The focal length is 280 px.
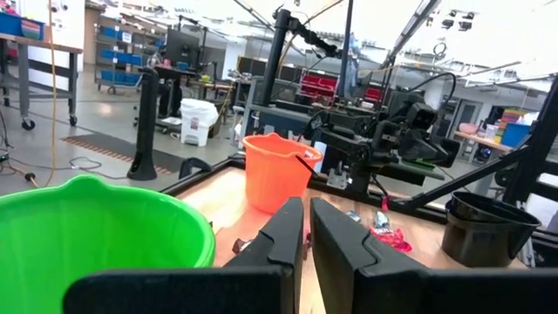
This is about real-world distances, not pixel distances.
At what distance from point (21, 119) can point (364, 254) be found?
4.857 metres

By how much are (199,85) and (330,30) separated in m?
2.417

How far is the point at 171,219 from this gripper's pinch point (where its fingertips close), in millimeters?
183

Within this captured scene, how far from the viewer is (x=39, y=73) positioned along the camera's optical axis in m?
3.680

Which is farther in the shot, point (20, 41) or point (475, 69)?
point (475, 69)

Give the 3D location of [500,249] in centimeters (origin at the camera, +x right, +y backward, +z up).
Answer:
(39.3, -50.0, -16.0)

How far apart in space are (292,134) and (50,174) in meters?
2.365

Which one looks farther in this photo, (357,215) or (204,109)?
(204,109)

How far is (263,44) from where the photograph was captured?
5.083 meters

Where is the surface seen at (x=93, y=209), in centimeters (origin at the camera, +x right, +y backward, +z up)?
(-16.6, -24.8, -4.4)

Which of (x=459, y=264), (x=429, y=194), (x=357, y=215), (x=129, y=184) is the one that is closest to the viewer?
(x=459, y=264)

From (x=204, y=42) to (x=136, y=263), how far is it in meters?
5.061

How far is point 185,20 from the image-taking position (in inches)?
200.14

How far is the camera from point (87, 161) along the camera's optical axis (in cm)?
285.2

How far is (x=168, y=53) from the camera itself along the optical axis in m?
4.438

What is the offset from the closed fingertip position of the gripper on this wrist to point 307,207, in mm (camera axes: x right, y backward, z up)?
(46, -504, -84)

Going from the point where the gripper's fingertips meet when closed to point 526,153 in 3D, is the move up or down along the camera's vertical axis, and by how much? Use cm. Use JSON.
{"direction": "up", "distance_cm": 3.5}

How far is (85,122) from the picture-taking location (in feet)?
13.477

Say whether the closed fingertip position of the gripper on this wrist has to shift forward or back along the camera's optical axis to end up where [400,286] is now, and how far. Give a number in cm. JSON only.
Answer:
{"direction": "back", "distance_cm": 6.8}

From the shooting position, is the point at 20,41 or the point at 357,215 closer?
the point at 357,215

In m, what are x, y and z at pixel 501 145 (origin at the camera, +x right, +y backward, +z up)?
(2.063, -2.617, 0.137)

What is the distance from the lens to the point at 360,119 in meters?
0.733

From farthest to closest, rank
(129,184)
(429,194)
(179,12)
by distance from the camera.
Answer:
(179,12) → (129,184) → (429,194)

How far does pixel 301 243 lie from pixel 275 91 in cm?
138.3

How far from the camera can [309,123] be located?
3.044 feet

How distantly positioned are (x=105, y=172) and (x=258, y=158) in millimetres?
2717

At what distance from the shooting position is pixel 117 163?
2.963 metres
